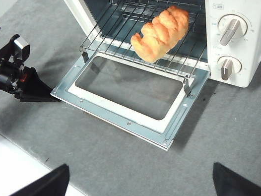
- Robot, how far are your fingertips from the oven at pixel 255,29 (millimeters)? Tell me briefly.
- The oven at pixel 255,29 lies roughly 244 millimeters from the fingertips.
